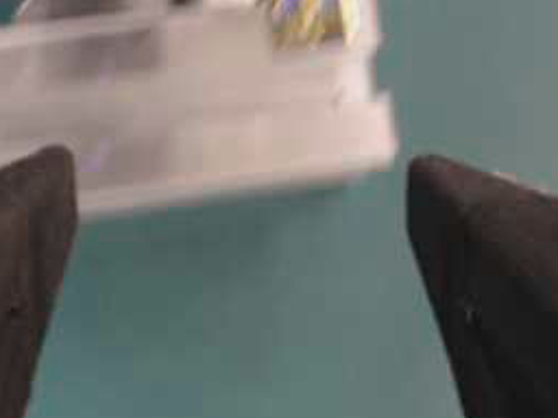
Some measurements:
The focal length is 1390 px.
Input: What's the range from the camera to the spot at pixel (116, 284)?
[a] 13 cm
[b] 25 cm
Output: b
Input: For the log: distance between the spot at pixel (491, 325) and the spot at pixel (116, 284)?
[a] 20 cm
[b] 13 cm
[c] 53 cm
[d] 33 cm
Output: b
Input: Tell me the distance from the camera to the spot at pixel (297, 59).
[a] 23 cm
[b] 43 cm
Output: a
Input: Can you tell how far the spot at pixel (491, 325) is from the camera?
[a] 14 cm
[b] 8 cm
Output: a
